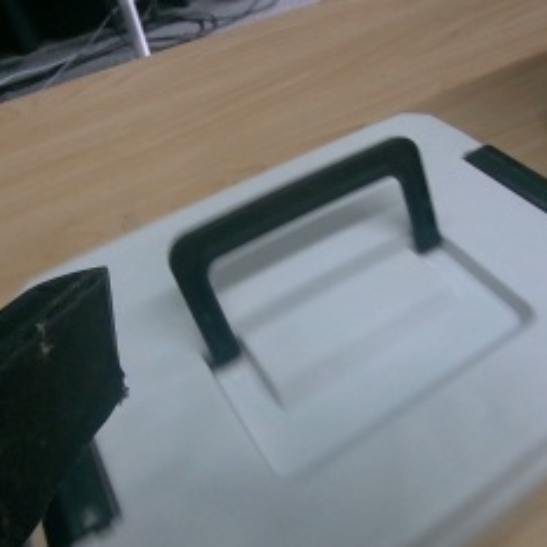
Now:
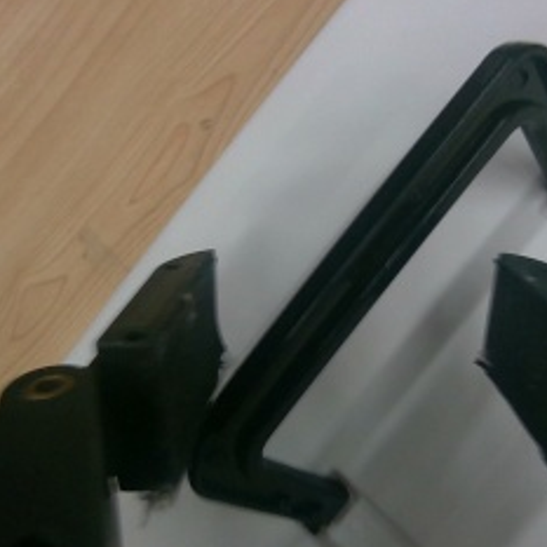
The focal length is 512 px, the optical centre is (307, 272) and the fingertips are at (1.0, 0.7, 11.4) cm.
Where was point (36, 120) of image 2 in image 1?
[129, 153]
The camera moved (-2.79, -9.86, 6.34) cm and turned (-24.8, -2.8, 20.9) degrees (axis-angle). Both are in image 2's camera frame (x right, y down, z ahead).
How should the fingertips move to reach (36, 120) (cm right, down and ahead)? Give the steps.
Match in image 1: (129, 153)
Lens distortion: small
Corrected for the turn = (129, 153) rotated by (24.8, 2.8, -20.9) degrees = (45, -26)
Disparity in y = -26 - 120 = -146 px
Pixels from centre = -26 - 272 = -298 px
Depth = (focal length * move down - pixels from centre * move ahead) / disparity = (512 * (-9.86) - (-298) * 6.34) / (-146) = (-5048.32 - (-1889.32)) / (-146) = -3159 / (-146) = 21.6 cm
Right of the camera ≈ -11.6 cm
Down from the camera ≈ -6.5 cm
Offset = (right, down, depth) - fingertips = (-11.6, -6.5, 21.6) - (1.0, 0.7, 11.4) = (-12.6, -7.2, 10.2) cm
Between the fingers? no
